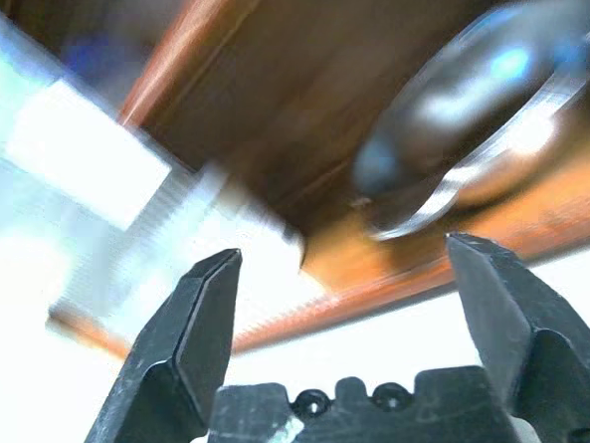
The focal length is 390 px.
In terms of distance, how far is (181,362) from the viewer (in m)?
0.070

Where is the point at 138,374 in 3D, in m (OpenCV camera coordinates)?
(-0.027, 0.027, 0.067)

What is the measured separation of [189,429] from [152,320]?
0.075 feet

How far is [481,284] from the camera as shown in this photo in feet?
0.302

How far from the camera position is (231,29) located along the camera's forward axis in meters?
0.186

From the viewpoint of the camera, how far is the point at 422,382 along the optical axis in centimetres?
6.3

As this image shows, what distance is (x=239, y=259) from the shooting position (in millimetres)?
112

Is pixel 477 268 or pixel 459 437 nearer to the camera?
pixel 459 437

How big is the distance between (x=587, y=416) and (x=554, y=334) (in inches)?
0.50

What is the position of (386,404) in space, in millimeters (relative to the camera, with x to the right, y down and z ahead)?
(14, 29, 61)

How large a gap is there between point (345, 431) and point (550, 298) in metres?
0.049

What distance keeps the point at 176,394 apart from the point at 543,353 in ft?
0.221

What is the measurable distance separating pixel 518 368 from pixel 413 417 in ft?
0.098

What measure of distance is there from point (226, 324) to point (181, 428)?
0.027 m

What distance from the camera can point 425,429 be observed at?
5.5cm

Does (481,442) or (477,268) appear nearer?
(481,442)

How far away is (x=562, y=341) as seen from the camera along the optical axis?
0.066 metres

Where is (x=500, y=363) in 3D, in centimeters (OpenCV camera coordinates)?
(4.3, 3.0, 8.1)

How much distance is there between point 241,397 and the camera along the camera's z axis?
6.3cm

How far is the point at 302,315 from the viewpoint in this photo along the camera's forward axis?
222 mm
